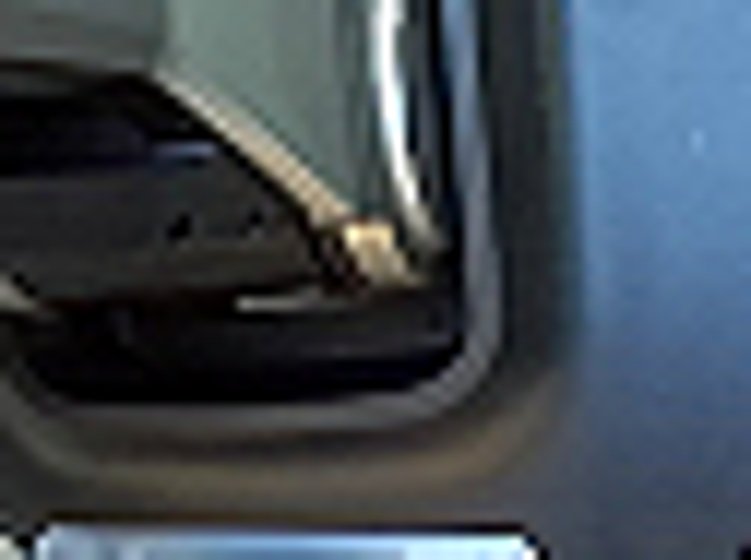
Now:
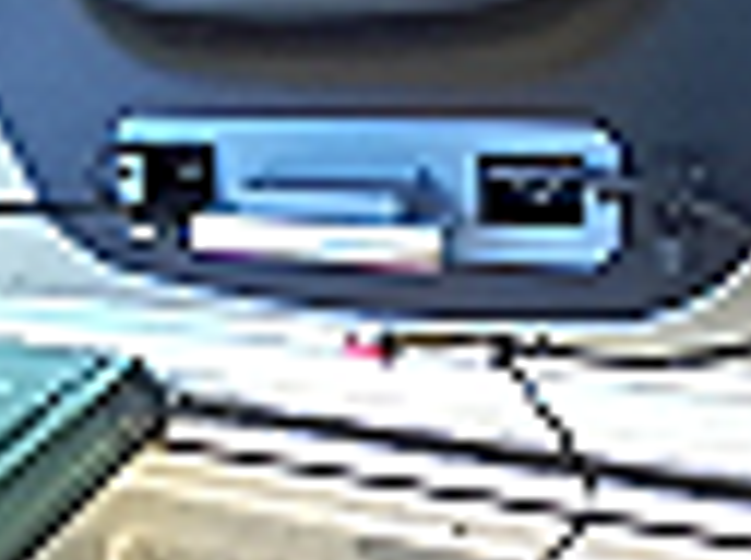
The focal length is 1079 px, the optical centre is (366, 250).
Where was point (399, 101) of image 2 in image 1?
[311, 523]
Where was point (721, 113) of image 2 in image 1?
[628, 529]
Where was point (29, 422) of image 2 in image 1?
out of view
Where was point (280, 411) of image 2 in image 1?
out of view
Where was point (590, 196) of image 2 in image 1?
out of view
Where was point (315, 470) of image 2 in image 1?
out of view
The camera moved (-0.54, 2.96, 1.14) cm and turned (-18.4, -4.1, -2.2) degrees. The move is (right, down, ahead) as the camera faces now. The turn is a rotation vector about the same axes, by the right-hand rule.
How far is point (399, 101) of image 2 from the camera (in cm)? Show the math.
Match in image 1: (311, 523)
Lens distortion: small
With the camera's turn undone = (311, 523) rotated by (18.4, 4.1, 2.2) degrees = (386, 170)
Disparity in y = 170 - 101 = 69 px
Pixels from centre = 170 - 250 = -80 px
Depth = (focal length * move down - pixels from centre * move ahead) / disparity = (1079 * 2.96 - (-80) * 1.14) / 69 = (3193.84 - (-91.2)) / 69 = 3285.04 / 69 = 47.6 cm
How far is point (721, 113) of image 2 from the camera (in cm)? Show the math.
Match in image 1: (628, 529)
Lens distortion: small
With the camera's turn undone = (628, 529) rotated by (18.4, 4.1, 2.2) degrees = (698, 189)
Disparity in y = 189 - 113 = 76 px
Pixels from centre = 189 - 250 = -61 px
Depth = (focal length * move down - pixels from centre * move ahead) / disparity = (1079 * 2.96 - (-61) * 1.14) / 76 = (3193.84 - (-69.54)) / 76 = 3263.38 / 76 = 42.9 cm
